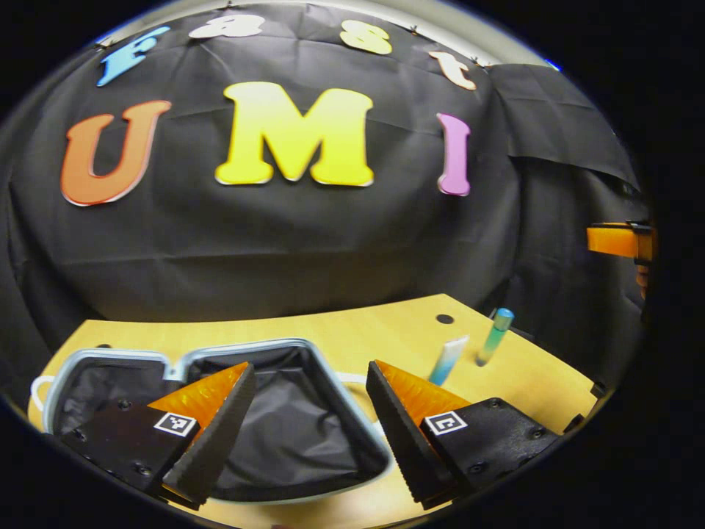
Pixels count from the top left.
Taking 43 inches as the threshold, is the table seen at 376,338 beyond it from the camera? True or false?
false
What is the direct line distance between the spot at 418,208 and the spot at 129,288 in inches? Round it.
about 30 inches
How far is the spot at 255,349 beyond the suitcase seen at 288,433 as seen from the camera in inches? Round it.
about 4 inches
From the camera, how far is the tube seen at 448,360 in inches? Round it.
about 11 inches
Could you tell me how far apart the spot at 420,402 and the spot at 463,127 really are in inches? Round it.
about 34 inches
